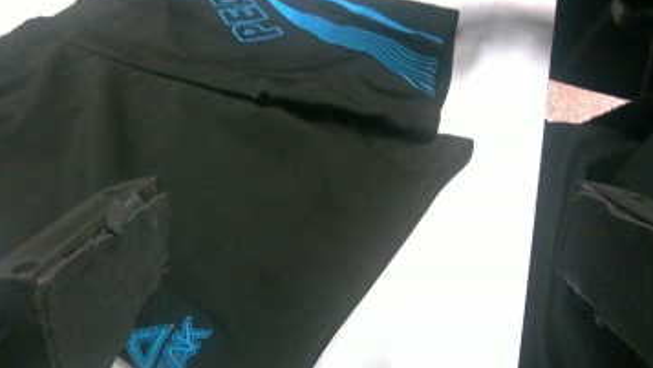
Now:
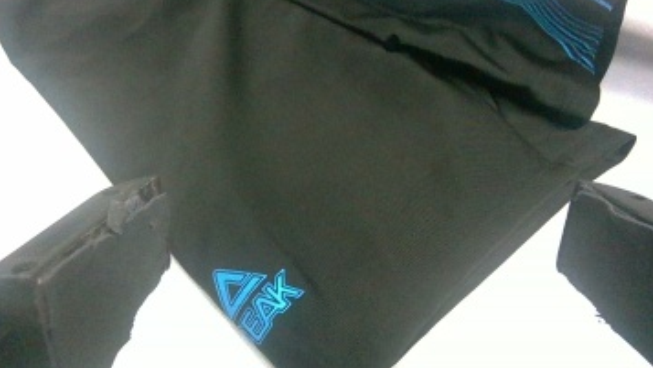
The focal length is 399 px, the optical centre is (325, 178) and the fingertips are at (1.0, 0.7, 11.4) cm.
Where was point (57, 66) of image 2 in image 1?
out of view
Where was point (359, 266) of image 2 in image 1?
[261, 297]
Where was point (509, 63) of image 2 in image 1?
[365, 99]
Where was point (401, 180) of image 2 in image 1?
[289, 214]
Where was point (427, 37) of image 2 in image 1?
[293, 89]
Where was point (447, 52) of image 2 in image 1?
[312, 99]
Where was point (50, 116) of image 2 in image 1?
out of view
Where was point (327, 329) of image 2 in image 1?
[237, 359]
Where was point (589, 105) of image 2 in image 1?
[434, 121]
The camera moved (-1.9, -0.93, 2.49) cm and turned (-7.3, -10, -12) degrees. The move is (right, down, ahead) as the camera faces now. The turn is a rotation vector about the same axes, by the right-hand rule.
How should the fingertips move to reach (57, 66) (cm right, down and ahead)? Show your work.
In image 1: out of view, so can't triangulate
Depth ≈ 21.0 cm
Right of the camera ≈ -14.3 cm
Down from the camera ≈ -5.9 cm
Offset = (right, down, depth) - fingertips = (-14.3, -5.9, 21.0) - (1.0, 0.7, 11.4) = (-15.3, -6.6, 9.6) cm
Between the fingers? no
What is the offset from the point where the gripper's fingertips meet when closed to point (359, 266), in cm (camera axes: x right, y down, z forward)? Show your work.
In image 1: (261, 297)
Lens distortion: small
With the camera's turn undone = (261, 297) rotated by (7.3, 10, 12) degrees = (314, 234)
Disparity in x = 314 - 359 = -45 px
Pixels from centre = 314 - 325 = -11 px
Depth = (focal length * move right - pixels from centre * move ahead) / disparity = (399 * (-1.9) - (-11) * 2.49) / (-45) = (-758.1 - (-27.39)) / (-45) = -730.71 / (-45) = 16.2 cm
Right of the camera = (x - centre x) * depth / focal length = (359 - 325) * 16.2 / 399 = 1.4 cm
Down from the camera = (y - centre y) * depth / focal length = (266 - 178) * 16.2 / 399 = 3.6 cm
Offset = (right, down, depth) - fingertips = (1.4, 3.6, 16.2) - (1.0, 0.7, 11.4) = (0.4, 2.9, 4.8) cm
Between the fingers? no
